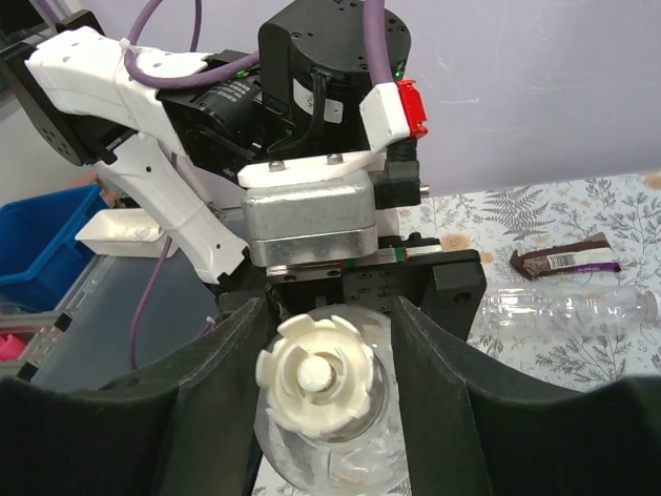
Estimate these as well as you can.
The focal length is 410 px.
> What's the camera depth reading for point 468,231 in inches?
It's 25.4 inches away.
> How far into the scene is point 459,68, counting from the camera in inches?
Approximately 23.9 inches.
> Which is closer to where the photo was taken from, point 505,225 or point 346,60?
Point 346,60 is in front.
